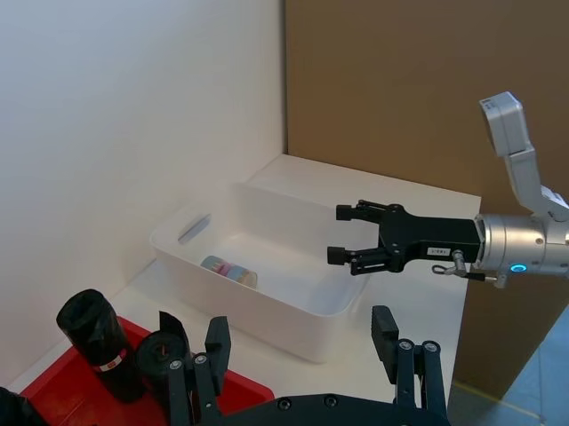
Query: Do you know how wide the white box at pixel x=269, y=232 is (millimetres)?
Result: 219 mm
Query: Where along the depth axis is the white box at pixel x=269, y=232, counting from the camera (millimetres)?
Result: 633 mm
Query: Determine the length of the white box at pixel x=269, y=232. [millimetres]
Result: 307 mm
